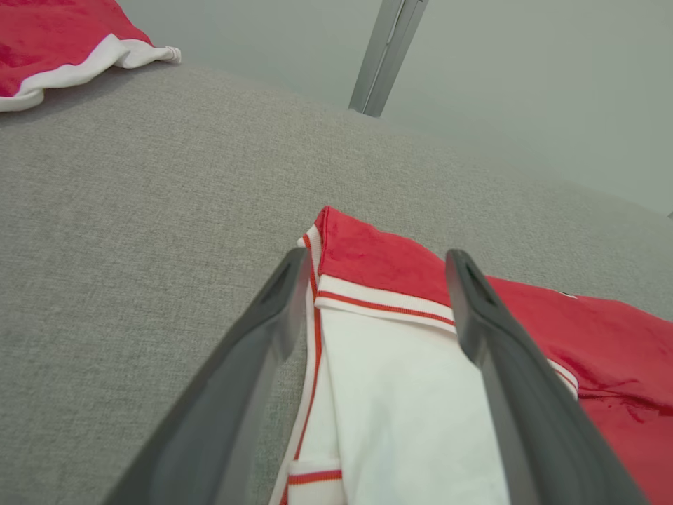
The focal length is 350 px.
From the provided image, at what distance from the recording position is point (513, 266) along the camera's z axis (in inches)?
10.95

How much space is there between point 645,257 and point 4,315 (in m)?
0.564

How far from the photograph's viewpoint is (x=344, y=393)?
6.46 inches

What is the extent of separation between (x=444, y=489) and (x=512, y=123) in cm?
77.6

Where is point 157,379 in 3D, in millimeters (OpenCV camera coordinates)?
(-80, 56, 160)

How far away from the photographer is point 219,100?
0.322 metres

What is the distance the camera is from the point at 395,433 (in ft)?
0.521

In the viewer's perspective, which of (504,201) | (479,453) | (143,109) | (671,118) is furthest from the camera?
(671,118)

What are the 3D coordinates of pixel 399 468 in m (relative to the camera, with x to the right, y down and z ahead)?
(0.028, 0.096, 0.151)

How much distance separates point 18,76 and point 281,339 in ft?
0.936

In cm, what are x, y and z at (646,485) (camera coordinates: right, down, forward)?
(18.1, 13.7, 18.1)

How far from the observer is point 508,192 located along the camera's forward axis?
370 millimetres

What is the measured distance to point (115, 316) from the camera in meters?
0.170

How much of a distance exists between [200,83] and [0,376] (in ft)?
0.954

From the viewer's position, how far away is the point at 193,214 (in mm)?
220

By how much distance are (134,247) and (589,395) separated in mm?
285

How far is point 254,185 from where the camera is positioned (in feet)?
0.826

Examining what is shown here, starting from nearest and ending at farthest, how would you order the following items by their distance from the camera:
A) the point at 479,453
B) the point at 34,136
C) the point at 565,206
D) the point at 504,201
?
the point at 479,453 < the point at 34,136 < the point at 504,201 < the point at 565,206

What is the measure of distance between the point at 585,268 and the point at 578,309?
9.2 centimetres

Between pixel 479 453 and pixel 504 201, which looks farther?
pixel 504 201

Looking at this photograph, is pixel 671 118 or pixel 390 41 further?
pixel 671 118

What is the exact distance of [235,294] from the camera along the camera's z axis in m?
0.194
